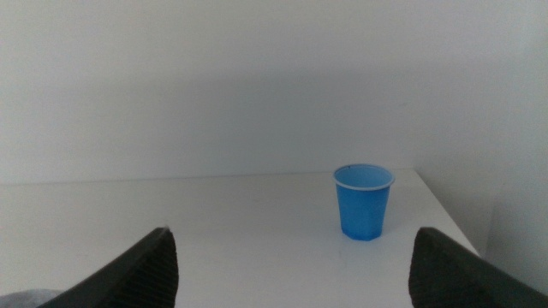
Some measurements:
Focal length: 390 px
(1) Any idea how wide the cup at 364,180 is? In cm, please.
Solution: 5.4 cm
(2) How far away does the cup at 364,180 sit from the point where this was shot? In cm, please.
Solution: 47.8 cm
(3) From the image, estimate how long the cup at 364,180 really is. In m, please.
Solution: 0.091 m
